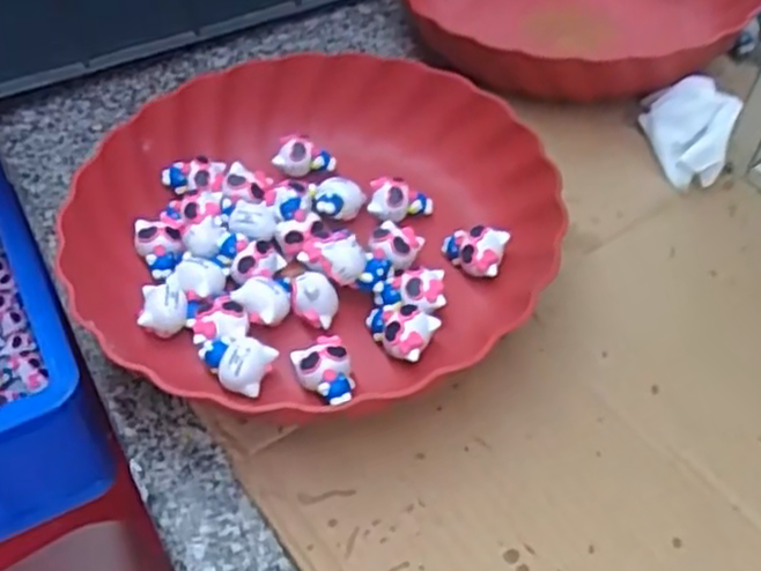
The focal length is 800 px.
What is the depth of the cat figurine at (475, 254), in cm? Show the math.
Edge pixels: (441, 251), (505, 251)
Real size ≈ 3.3 cm
Size in pixels = 505 - 441 = 64 px
Distance from the camera = focal length * real size / size in pixels = 800 * 3.3 / 64 = 41.2 cm
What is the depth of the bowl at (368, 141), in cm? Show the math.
Edge pixels: (57, 230), (567, 230)
Real size ≈ 26.3 cm
Size in pixels = 567 - 57 = 510 px
Distance from the camera = focal length * real size / size in pixels = 800 * 26.3 / 510 = 41.3 cm
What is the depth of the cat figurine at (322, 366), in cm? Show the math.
Edge pixels: (319, 336), (345, 403)
Real size ≈ 3.3 cm
Size in pixels = sqrt((345 - 319)^2 + (403 - 336)^2) = 72 px
Distance from the camera = focal length * real size / size in pixels = 800 * 3.3 / 72 = 36.7 cm
